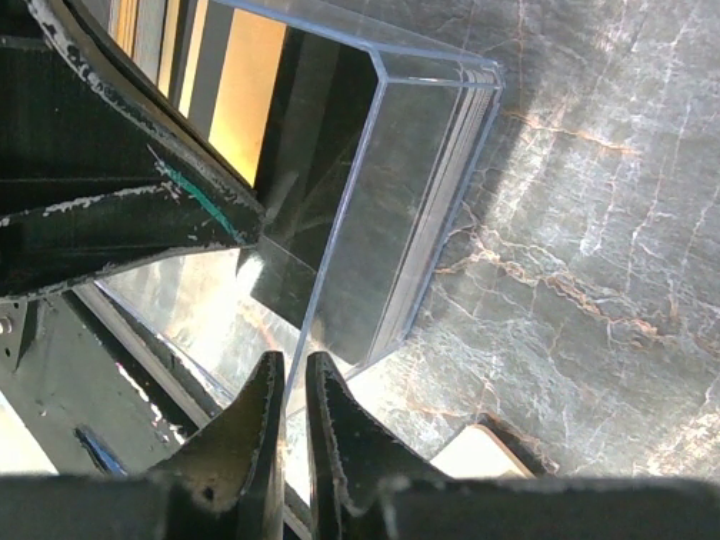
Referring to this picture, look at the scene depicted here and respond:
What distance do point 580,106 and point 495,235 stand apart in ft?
0.129

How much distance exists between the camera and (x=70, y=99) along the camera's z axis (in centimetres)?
12.7

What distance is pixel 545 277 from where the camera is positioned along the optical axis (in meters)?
0.171

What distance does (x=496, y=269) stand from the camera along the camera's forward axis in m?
0.178

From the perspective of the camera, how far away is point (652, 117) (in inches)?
5.88

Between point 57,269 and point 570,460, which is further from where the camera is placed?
point 570,460

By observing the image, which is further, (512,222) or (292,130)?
(292,130)

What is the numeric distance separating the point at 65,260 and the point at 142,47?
114 millimetres

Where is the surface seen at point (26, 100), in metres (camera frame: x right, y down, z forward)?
(-0.069, -0.035, 0.122)

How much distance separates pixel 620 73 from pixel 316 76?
3.16 inches

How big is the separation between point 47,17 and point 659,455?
172mm

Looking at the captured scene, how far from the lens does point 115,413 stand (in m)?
0.309

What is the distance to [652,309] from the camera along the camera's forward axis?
15.8 cm

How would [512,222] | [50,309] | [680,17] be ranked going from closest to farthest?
[680,17], [512,222], [50,309]

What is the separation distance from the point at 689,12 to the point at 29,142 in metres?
0.145

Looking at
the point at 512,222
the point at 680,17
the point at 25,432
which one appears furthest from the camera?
the point at 25,432

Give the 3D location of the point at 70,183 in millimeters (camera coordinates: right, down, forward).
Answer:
(-67, -20, 138)

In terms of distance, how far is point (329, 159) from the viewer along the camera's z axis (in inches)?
7.36

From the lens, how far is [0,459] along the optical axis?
0.409 m

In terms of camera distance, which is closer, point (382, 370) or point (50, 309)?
point (382, 370)

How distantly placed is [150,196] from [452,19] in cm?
9.3

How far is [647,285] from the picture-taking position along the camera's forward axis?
15.7 centimetres

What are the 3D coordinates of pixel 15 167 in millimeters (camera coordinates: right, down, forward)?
(-76, -22, 129)
